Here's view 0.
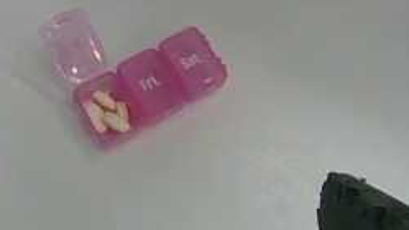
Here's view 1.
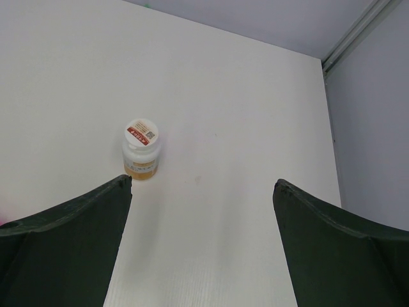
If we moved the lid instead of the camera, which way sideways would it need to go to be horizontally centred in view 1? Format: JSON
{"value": "right"}
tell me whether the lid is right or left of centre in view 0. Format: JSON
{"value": "left"}
